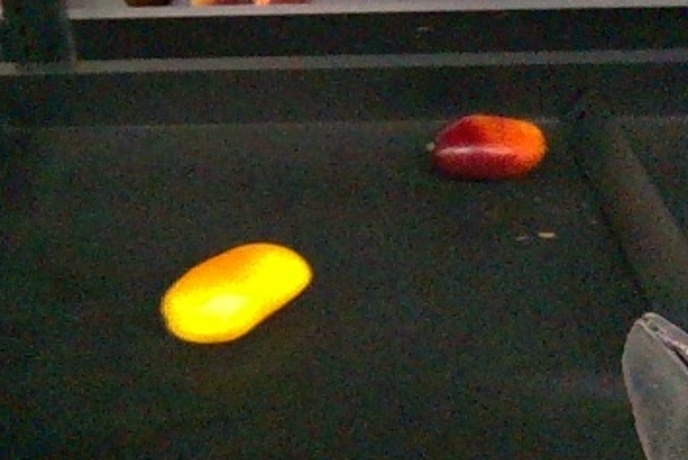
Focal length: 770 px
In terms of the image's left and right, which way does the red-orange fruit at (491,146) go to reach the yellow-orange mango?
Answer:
Left
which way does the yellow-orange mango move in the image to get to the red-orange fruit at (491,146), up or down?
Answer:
Up
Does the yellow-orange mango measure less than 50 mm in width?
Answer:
No
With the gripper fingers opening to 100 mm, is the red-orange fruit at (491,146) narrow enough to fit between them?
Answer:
Yes
